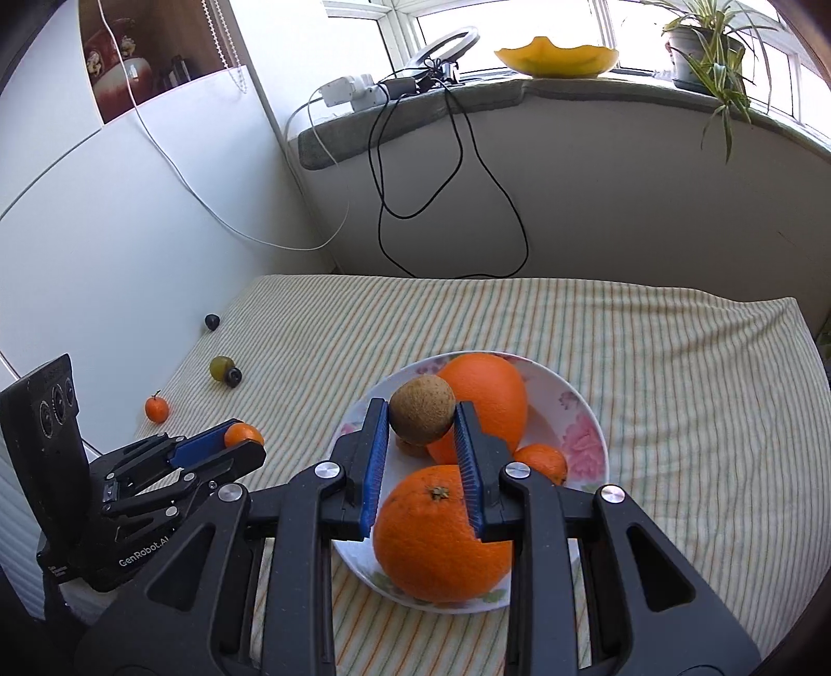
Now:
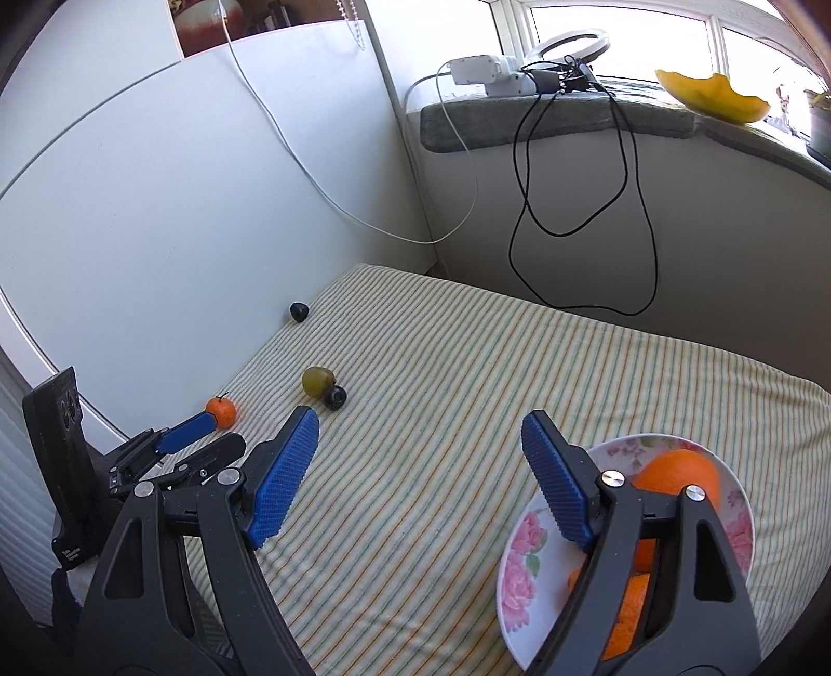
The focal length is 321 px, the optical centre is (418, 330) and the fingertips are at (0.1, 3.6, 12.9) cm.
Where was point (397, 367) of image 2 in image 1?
[278, 346]
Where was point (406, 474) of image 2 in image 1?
[279, 422]
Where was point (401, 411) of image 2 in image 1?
[278, 378]
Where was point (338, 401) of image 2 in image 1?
[235, 379]
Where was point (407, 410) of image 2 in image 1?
[282, 376]
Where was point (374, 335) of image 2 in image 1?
[264, 326]
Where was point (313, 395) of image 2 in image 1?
[218, 379]
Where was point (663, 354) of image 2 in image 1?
[499, 293]
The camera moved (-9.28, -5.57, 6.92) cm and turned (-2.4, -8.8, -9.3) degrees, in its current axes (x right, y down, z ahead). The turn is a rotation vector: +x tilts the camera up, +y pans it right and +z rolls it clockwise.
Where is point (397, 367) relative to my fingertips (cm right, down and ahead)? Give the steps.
Match in image 1: (278, 346)
Lens distortion: too large to triangulate
Depth by eye ≈ 31.9 cm
Right of the camera = (x − centre x) × depth / focal length = (397 − 418) × 31.9 / 321 = -2.1 cm
Down from the camera = (y − centre y) × depth / focal length = (367 − 330) × 31.9 / 321 = 3.7 cm
Offset = (right, down, depth) − fingertips = (-2.1, 3.7, 31.9) − (0.1, 3.6, 12.9) = (-2.2, 0.1, 19.0) cm
Is that point where the fingertips would close? no
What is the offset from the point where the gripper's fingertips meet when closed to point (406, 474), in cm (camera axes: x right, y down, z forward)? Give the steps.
Match in image 1: (279, 422)
Lens distortion: significant, but it mostly cancels in the depth
Corrected for the turn = (279, 422) rotated by (2.4, 8.8, 9.3) degrees = (324, 385)
Parallax in y = 385 − 474 = -89 px
Pixels from centre = 385 − 330 = 55 px
Depth = (focal length × move down − pixels from centre × move ahead) / parallax = (321 × (-5.57) − 55 × 6.92) / (-89) = (-1787.97 − 380.6) / (-89) = -2168.57 / (-89) = 24.4 cm
Right of the camera ≈ -1.0 cm
Down from the camera ≈ 11.8 cm
Offset = (right, down, depth) − fingertips = (-1.0, 11.8, 24.4) − (0.1, 3.6, 12.9) = (-1.1, 8.2, 11.5) cm
Is that point where the fingertips would close? no
